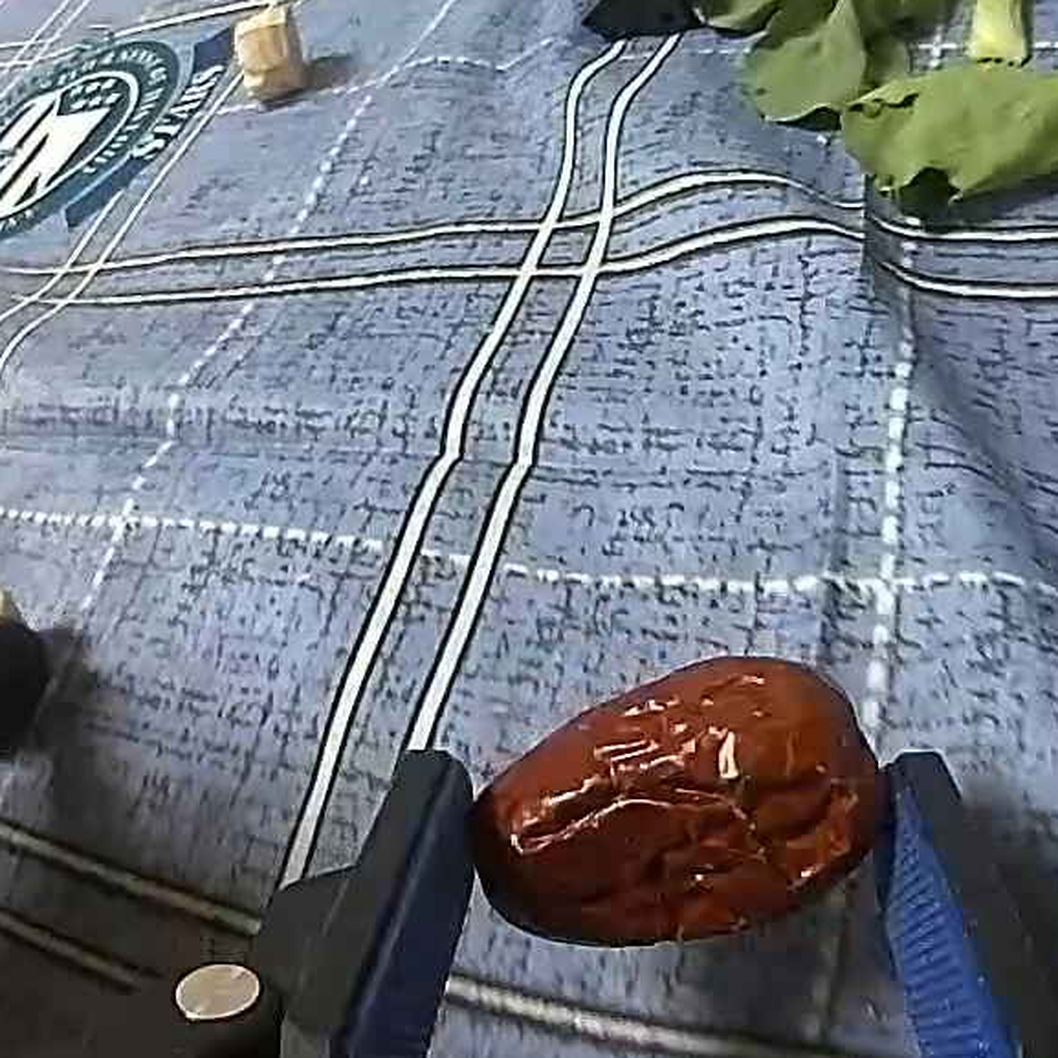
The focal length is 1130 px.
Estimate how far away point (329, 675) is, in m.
0.179
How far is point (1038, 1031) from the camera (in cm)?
7.2
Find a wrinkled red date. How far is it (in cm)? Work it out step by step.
Pixel: (705, 800)
Opposite edges: (490, 894), (862, 738)
Span in pixels = sqrt((862 - 490)^2 + (894 - 738)^2) = 403 px
Physical span ≈ 4.2 cm
Distance = focal length * physical span / span in pixels = 1130 * 4.2 / 403 = 11.8 cm
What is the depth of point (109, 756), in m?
0.180
